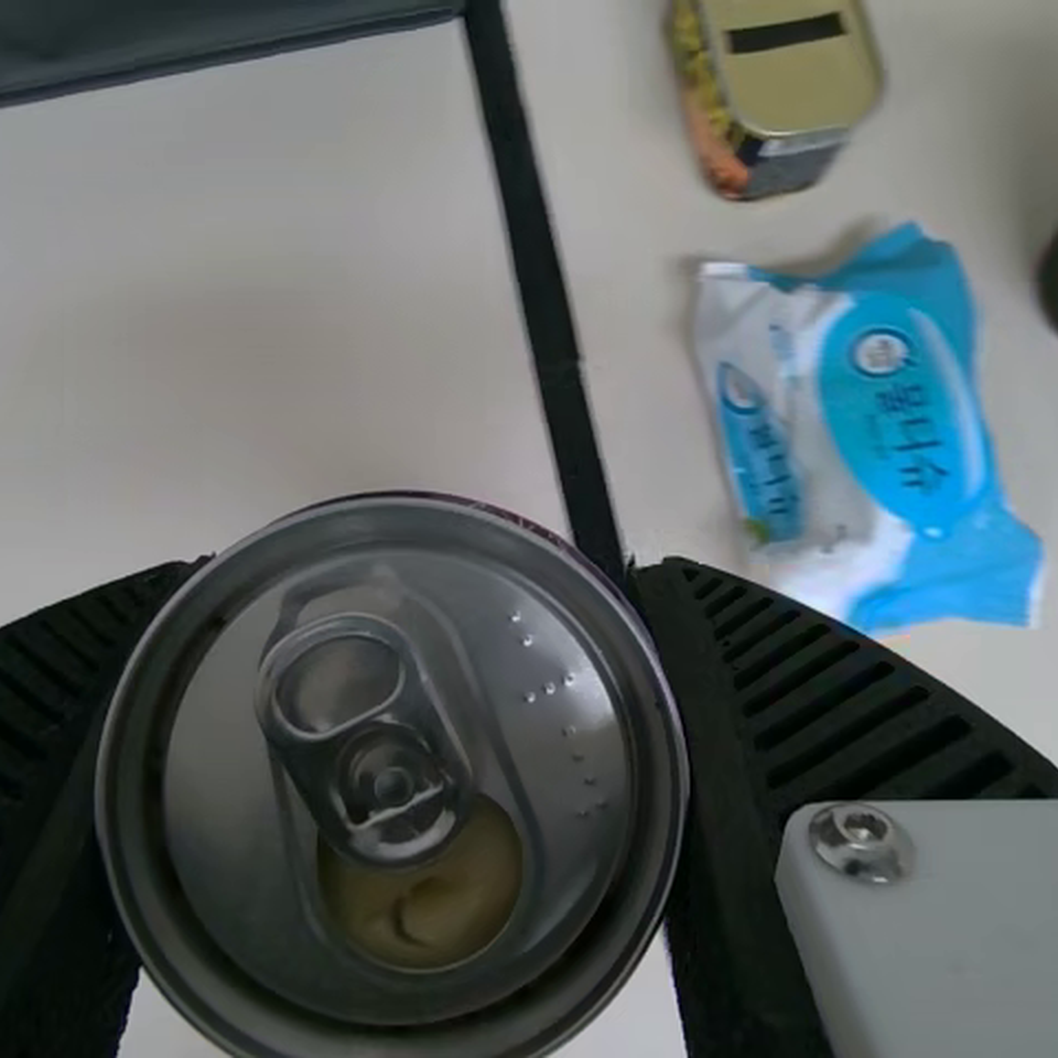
<question>Find the distance between the blue-and-white wipes pack at column 843, row 373 and the camera.</question>
<answer>0.276 meters.</answer>
<question>Find the distance between the can at column 391, row 783 and the camera.</question>
<answer>0.078 meters.</answer>
<question>Planning a pinch grasp on the blue-and-white wipes pack at column 843, row 373: how wide is it?</question>
<answer>0.082 meters.</answer>
<question>What's the spatial distance between the can at column 391, row 783 and the blue-and-white wipes pack at column 843, row 373?</question>
<answer>0.244 meters.</answer>
<question>Actual length of the blue-and-white wipes pack at column 843, row 373, please.</question>
<answer>0.121 meters.</answer>
